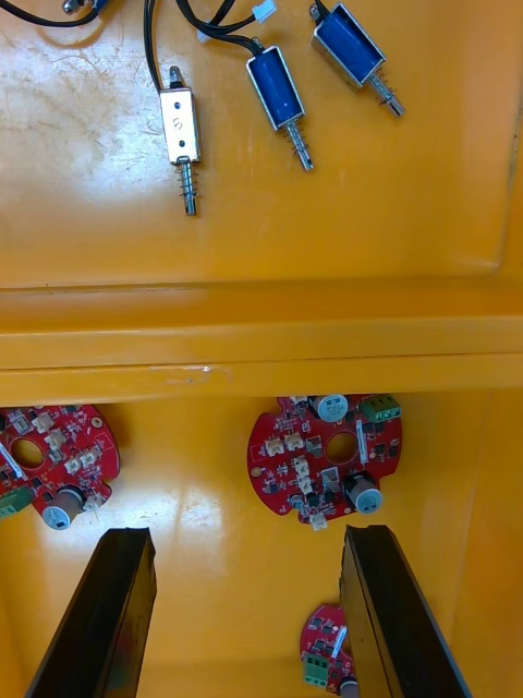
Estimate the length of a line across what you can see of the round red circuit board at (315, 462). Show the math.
Real size ≈ 9.0 cm
Edge pixels: (247, 464), (399, 461)
Apparent size = √((399 − 247)² + (464 − 461)²) = 152 px
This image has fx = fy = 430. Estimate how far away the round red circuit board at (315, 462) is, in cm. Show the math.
Distance from the camera = focal length × real size / apparent size = 430 × 9.0 / 152 = 25.5 cm
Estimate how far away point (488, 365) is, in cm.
16.8
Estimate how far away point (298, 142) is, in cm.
19.4
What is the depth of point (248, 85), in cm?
19.3
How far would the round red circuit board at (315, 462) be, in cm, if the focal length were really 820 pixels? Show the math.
Distance from the camera = focal length × real size / apparent size = 820 × 9.0 / 152 = 48.6 cm
